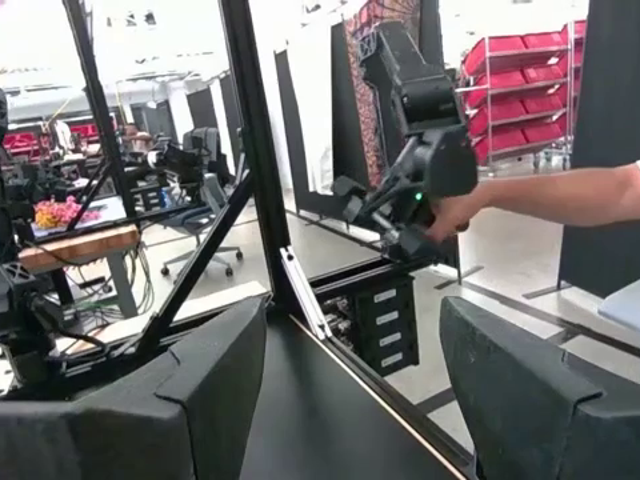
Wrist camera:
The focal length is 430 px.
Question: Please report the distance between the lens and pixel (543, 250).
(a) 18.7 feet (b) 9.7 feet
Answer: (b) 9.7 feet

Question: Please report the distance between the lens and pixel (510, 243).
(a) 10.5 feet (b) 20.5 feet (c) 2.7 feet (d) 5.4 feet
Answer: (a) 10.5 feet

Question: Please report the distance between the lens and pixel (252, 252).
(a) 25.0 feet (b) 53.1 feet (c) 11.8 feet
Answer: (c) 11.8 feet

